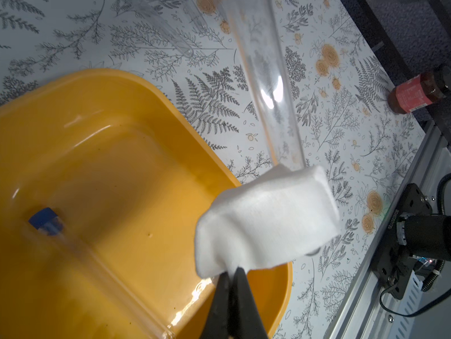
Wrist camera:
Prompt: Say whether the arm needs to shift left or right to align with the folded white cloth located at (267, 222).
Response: right

